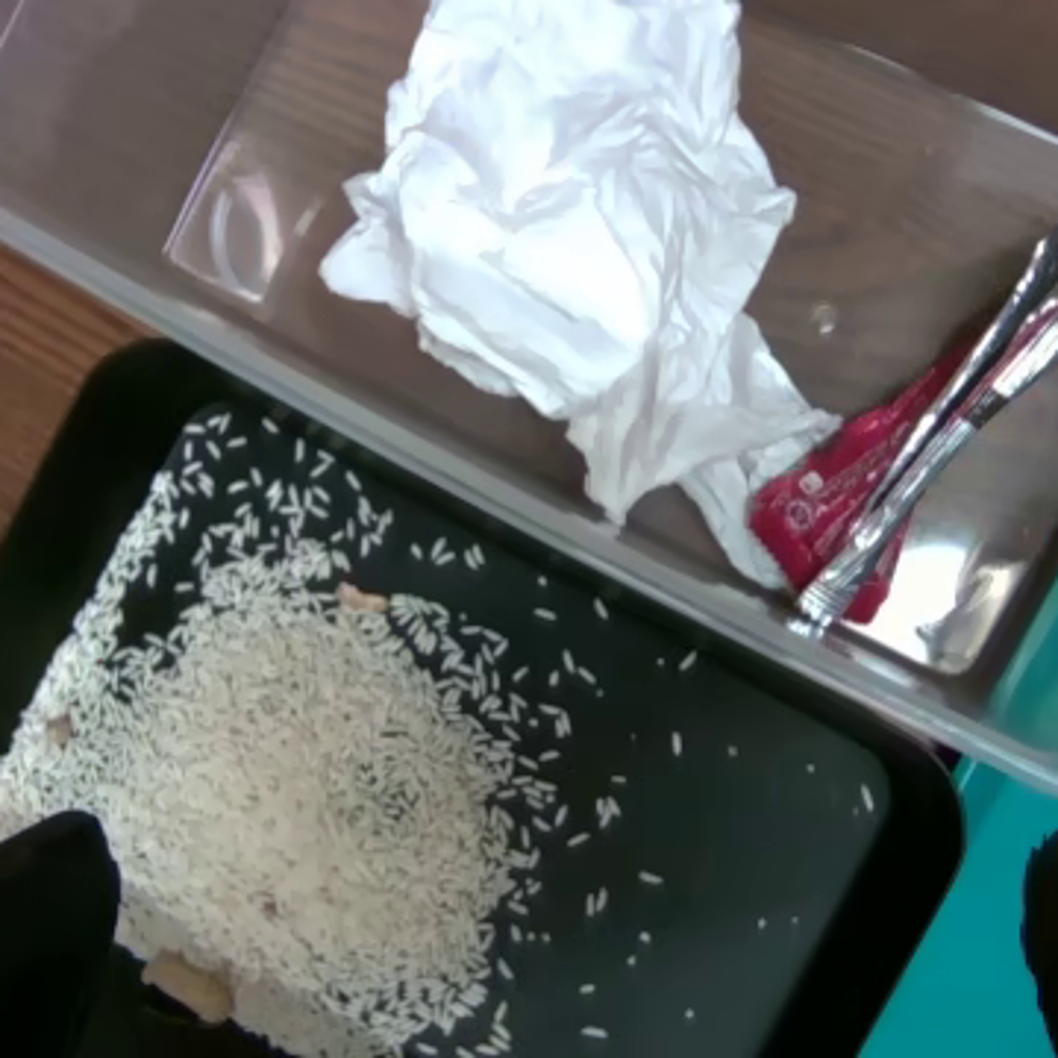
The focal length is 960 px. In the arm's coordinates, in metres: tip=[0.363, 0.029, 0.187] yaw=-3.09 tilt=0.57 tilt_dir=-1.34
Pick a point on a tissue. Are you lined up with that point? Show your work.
Tissue: pixel (577, 207)
Where the gripper would land: (647, 709)
Gap right in the picture ≈ -0.018 m
Gap up in the picture ≈ 0.141 m
Picture right, in the arm's axes = (cos(yaw), sin(yaw)) = (cos(-3.09), sin(-3.09)) = (-0.999, -0.052)
Picture up, in the arm's axes = (-sin(yaw), cos(yaw)) = (0.052, -0.999)
Move = gap right × picture right + gap up × picture up = -0.018 × (-0.999, -0.052) + 0.141 × (0.052, -0.999) = (0.025, -0.140) m
Goal = tip + move = (0.363, 0.029) + (0.025, -0.140) = (0.388, -0.111) m
Length of the move = √(0.025² + (-0.140)²) = 0.142 m
Lined up (within 0.02 m)? 0.142 ≥ 0.02, so no
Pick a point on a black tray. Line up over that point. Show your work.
Black tray: pixel (786, 983)
Where the gripper would land: (647, 709)
Gap right in the picture ≈ 0.040 m
Gap up in the picture ≈ -0.078 m
Picture right, in the arm's axes = (cos(yaw), sin(yaw)) = (cos(-3.09), sin(-3.09)) = (-0.999, -0.052)
Picture up, in the arm's axes = (-sin(yaw), cos(yaw)) = (0.052, -0.999)
Move = gap right × picture right + gap up × picture up = 0.040 × (-0.999, -0.052) + (-0.078) × (0.052, -0.999) = (-0.044, 0.076) m
Goal = tip + move = (0.363, 0.029) + (-0.044, 0.076) = (0.319, 0.105) m
Length of the move = √((-0.044)² + 0.076²) = 0.088 m
Lined up to begin with (within 0.02 m)? 0.088 ≥ 0.02, so no
